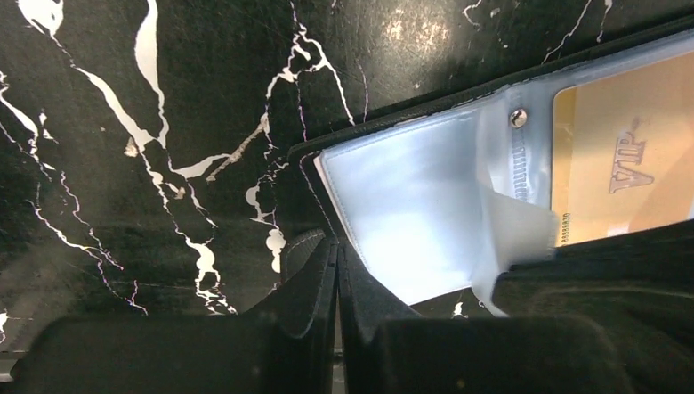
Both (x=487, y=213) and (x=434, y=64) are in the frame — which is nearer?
(x=434, y=64)

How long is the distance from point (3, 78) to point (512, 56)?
0.156 m

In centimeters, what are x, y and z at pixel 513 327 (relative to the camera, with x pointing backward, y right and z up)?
(-3.3, 1.4, -1.1)

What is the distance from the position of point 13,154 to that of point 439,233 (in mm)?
160

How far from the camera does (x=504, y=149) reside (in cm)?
13.6

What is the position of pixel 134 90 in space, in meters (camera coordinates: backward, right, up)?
(-0.119, -0.066, 0.033)

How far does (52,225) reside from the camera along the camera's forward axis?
15.2 centimetres

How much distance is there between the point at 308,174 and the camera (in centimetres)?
14.4

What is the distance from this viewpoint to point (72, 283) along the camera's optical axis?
0.176m

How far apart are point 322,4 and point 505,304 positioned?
9.8 centimetres

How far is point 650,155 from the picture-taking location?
0.457 ft

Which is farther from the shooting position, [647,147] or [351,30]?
[647,147]

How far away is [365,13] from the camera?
0.360ft

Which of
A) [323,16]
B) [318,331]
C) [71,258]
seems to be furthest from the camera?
[71,258]

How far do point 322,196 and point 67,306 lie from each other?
5.71 inches

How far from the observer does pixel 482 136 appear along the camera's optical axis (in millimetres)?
135

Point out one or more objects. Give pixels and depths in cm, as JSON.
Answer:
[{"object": "orange-tan credit card", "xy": [634, 155], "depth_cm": 13.9}]

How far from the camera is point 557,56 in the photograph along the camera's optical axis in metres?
0.122
